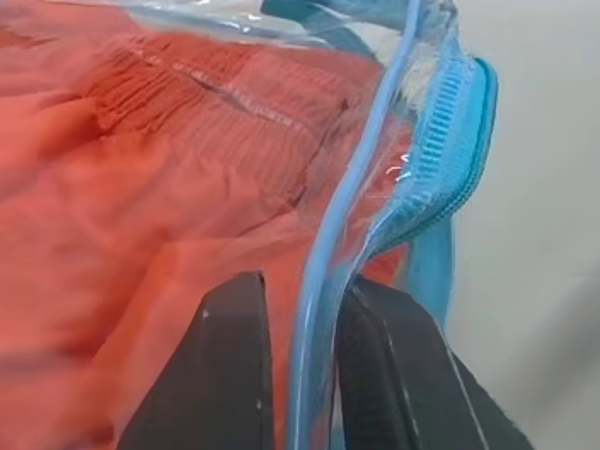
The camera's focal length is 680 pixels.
farther object (pixel (426, 167) | pixel (241, 326)) = Pixel (426, 167)
farther object (pixel (432, 428) | pixel (358, 280)) = Pixel (358, 280)
pixel (268, 341) / pixel (391, 370) distance = 1.3 cm
